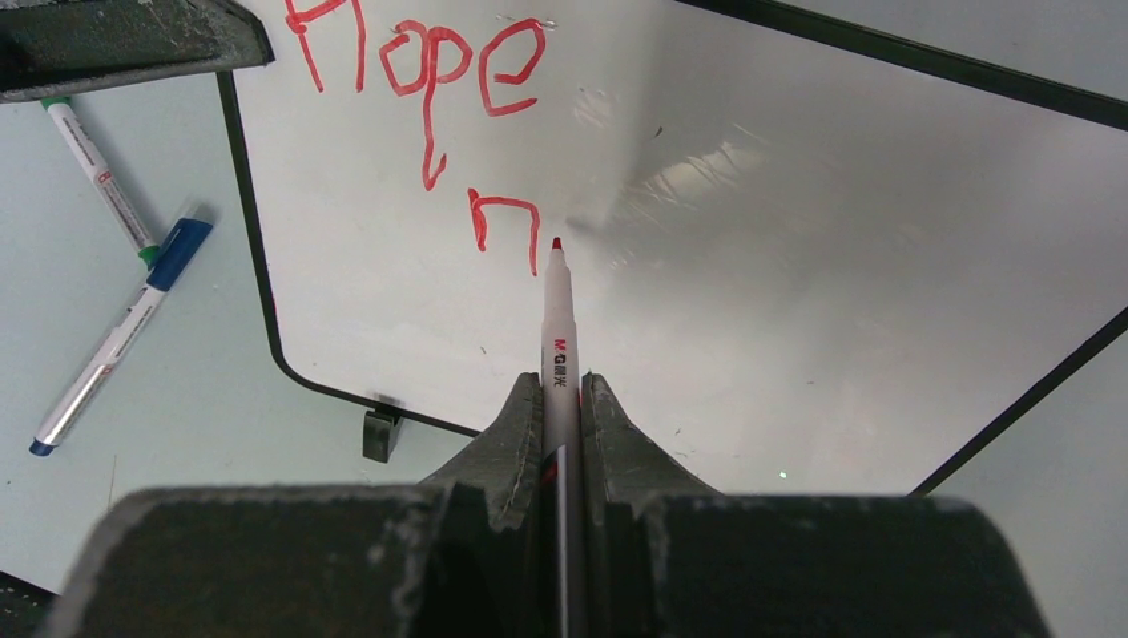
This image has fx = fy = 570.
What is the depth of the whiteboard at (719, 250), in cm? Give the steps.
Physical span ~ 29.4 cm
Endpoints: (236, 135), (1085, 338)
Span in pixels = sqrt((1085 - 236)**2 + (338 - 135)**2) = 873 px
Depth = focal length * physical span / span in pixels = 570 * 29.4 / 873 = 19.2 cm
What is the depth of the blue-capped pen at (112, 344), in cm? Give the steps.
Physical span ~ 14.1 cm
Endpoints: (37, 454), (197, 221)
Span in pixels = sqrt((197 - 37)**2 + (454 - 221)**2) = 283 px
Depth = focal length * physical span / span in pixels = 570 * 14.1 / 283 = 28.4 cm
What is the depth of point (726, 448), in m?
0.254
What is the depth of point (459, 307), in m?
0.233
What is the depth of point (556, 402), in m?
0.119
